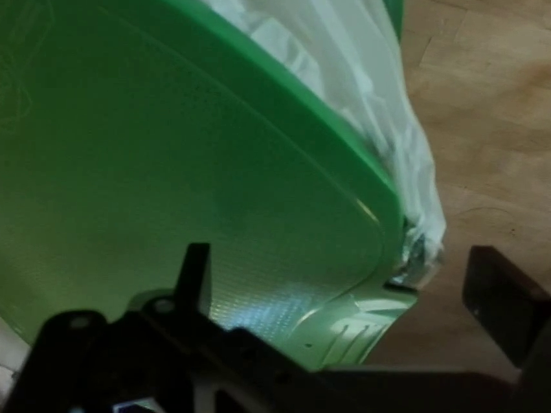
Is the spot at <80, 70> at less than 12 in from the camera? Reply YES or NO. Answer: YES
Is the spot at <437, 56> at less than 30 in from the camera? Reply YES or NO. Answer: YES
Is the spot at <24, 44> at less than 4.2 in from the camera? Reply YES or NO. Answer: NO
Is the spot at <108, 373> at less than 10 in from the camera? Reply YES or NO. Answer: YES
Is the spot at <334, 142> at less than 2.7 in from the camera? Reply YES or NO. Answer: NO
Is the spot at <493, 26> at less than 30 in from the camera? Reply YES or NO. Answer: YES
